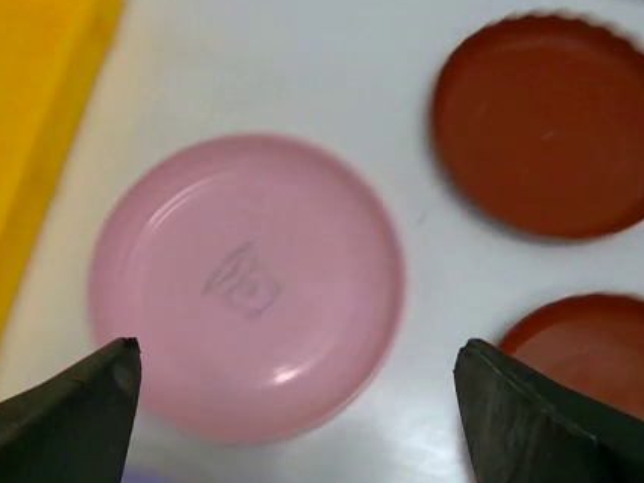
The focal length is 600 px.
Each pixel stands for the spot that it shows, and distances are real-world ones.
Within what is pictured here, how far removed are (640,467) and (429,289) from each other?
0.32 m

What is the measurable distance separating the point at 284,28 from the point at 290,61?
0.097ft

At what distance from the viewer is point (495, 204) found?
395 mm

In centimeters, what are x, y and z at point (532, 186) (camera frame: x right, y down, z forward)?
(14.1, -3.7, 40.6)

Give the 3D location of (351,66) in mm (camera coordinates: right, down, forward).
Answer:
(21, -128, 442)

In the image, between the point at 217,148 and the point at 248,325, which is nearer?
the point at 248,325

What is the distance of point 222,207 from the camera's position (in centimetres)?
40.7

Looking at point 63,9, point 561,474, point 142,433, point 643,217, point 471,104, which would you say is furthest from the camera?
point 63,9

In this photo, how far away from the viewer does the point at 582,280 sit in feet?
1.27

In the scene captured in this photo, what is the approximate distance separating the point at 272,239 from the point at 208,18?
186 mm

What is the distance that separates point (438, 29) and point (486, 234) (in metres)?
0.16

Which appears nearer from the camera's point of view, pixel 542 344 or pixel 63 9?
pixel 542 344

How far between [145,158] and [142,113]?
0.121 feet

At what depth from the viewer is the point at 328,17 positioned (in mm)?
456

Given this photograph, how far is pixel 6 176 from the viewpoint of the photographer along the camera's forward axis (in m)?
0.35

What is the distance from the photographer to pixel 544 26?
0.44 m

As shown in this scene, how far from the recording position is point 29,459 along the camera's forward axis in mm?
86

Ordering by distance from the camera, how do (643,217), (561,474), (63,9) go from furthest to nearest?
(63,9)
(643,217)
(561,474)

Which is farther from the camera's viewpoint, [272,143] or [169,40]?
[169,40]

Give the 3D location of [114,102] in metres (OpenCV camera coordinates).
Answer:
(-0.152, -0.101, 0.437)

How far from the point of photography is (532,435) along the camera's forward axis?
10.0 centimetres

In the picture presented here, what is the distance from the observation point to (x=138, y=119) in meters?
0.43

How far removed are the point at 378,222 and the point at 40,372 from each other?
240mm
